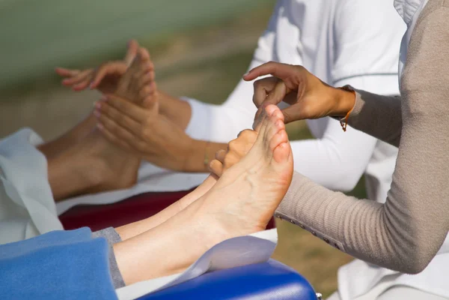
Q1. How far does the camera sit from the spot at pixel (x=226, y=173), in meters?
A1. The depth is 1.613 m.

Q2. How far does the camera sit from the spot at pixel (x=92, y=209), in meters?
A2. The depth is 2.091 m.

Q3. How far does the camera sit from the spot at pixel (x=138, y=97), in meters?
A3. The depth is 2.159 m.

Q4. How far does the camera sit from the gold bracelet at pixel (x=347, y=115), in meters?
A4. The depth is 1.737 m.

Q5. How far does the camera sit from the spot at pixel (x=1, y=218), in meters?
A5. The depth is 1.902 m.

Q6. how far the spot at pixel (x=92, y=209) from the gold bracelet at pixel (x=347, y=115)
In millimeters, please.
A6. I'd say 627 mm.

